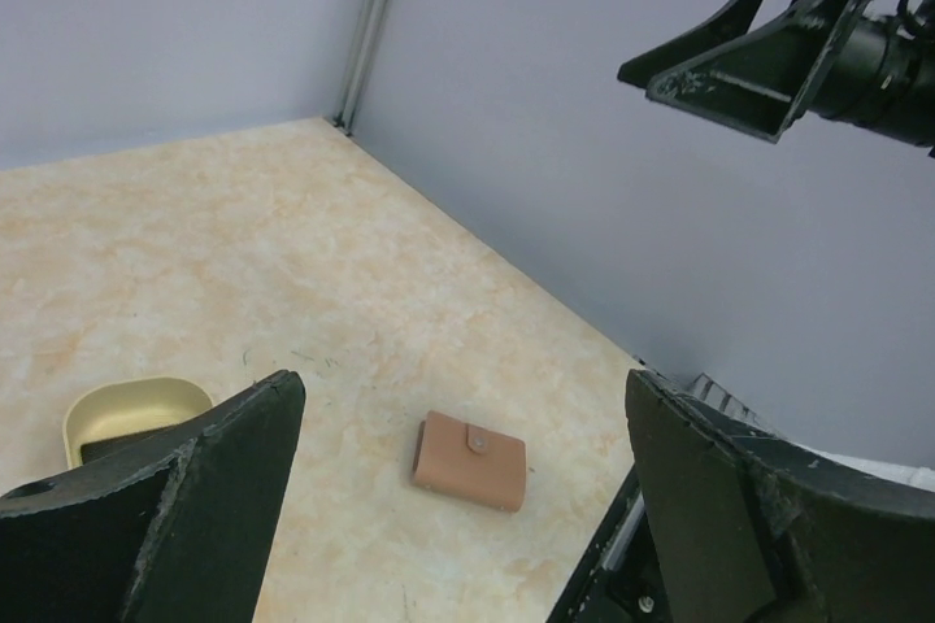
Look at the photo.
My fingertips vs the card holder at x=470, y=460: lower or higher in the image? higher
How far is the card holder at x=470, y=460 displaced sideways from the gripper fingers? right by 0.7 cm
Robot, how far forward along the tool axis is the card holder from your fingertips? approx. 15.0 cm
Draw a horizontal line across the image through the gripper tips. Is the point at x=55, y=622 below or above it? below
